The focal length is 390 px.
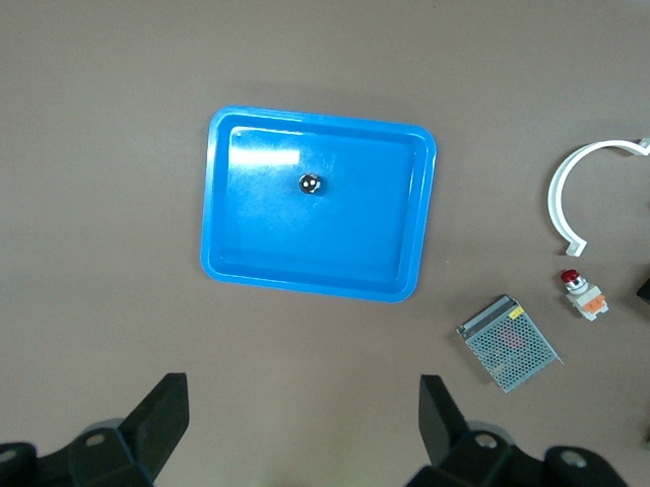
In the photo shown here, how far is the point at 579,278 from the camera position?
1.960 feet

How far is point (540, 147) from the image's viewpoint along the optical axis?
1.937 feet

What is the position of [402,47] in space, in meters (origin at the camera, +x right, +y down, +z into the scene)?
(0.110, -0.296, 0.576)

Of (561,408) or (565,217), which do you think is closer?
(565,217)

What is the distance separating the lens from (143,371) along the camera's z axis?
0.67 m

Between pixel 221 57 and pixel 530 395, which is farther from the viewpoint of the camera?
pixel 530 395

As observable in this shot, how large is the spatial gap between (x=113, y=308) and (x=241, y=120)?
37.7cm

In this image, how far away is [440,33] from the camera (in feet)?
1.88

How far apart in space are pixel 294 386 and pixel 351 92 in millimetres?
480

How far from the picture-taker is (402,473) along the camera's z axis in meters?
0.68

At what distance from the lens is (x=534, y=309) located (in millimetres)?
628

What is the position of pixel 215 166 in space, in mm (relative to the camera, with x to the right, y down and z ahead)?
(-169, -122, 591)

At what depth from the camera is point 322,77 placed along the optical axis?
23.09 inches

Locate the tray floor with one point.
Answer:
[316, 255]

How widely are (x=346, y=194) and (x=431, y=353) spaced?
0.29 metres

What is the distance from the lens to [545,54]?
571 mm

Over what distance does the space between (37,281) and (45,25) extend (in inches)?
15.71
